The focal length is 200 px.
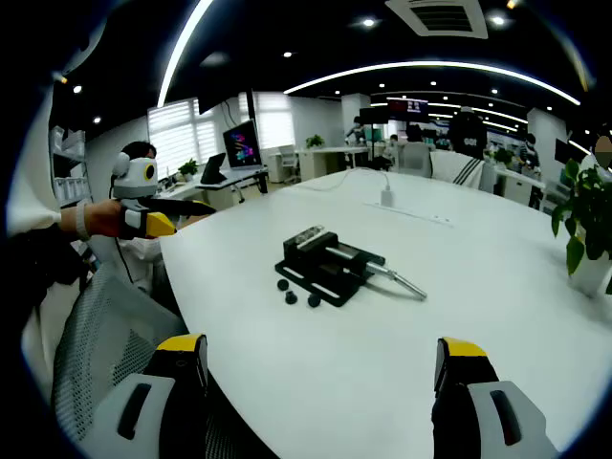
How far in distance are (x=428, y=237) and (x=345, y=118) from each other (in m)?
5.619

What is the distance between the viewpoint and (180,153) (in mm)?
3271

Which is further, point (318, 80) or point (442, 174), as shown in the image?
point (318, 80)

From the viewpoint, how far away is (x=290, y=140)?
4.616 m

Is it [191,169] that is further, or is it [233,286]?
[191,169]

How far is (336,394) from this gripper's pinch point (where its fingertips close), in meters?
0.094

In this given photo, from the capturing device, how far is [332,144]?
523.4 centimetres

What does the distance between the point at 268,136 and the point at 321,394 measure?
5.020 m

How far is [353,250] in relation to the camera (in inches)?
13.52

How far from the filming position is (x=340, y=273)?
0.292m

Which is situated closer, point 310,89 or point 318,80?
point 318,80

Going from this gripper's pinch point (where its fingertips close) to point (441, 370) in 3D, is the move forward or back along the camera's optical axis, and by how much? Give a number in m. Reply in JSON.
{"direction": "back", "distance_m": 0.056}

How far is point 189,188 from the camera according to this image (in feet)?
5.987

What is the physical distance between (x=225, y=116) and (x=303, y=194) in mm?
4437

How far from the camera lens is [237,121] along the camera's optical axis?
3.795 m

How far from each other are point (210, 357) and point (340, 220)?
1.436 ft

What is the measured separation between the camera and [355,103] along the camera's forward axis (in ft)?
14.672

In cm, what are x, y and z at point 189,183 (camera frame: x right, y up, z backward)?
(-170.5, 81.3, -228.0)

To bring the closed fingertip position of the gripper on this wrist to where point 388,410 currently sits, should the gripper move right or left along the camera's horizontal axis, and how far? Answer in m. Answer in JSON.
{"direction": "right", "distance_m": 0.064}

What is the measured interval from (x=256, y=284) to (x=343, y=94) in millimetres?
6157

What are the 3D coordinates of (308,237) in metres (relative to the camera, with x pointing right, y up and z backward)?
(-0.013, 0.009, -0.352)

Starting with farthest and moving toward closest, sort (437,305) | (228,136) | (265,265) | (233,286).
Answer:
(228,136) > (265,265) > (233,286) > (437,305)

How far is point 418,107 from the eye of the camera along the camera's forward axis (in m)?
2.209

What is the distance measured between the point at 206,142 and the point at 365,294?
4.724 meters

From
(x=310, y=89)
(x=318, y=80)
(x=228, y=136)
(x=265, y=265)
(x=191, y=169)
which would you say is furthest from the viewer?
(x=310, y=89)

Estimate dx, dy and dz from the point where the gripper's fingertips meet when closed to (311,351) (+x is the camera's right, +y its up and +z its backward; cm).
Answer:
(-0.9, -6.2, -8.3)

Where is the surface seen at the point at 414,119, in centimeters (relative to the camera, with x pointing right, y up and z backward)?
(146.1, 183.7, -233.3)
